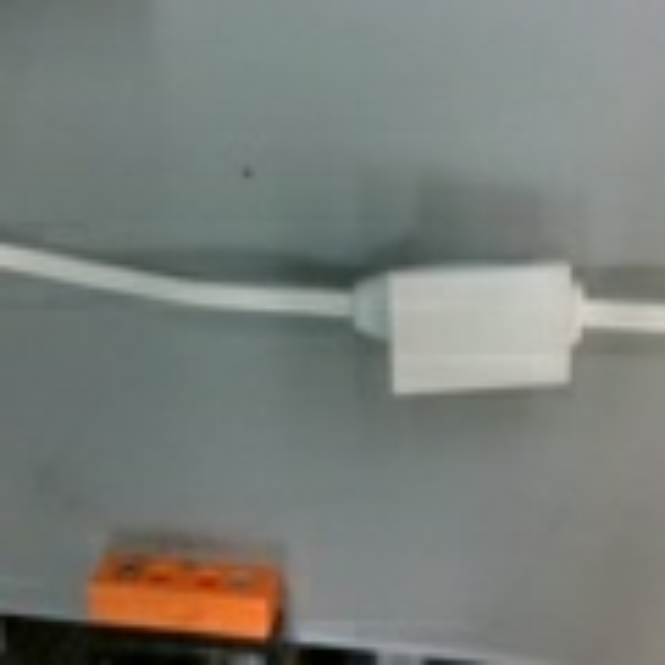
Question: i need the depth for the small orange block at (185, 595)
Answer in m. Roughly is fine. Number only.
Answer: 0.26

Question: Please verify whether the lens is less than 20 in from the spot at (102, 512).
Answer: yes

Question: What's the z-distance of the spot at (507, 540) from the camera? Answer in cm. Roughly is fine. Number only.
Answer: 25

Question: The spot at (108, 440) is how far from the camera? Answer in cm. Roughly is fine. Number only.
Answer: 26

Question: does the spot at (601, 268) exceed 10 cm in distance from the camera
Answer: yes

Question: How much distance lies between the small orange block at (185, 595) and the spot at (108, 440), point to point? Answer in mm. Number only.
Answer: 53

